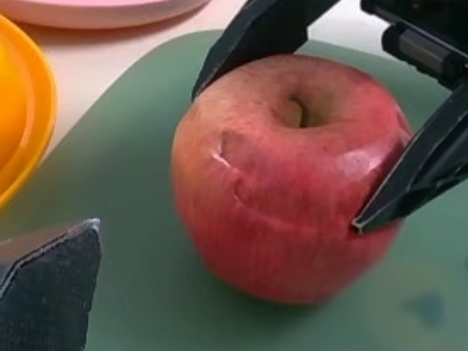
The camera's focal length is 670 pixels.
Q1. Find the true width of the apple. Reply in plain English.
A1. The estimated width of the apple is 6.0 cm.

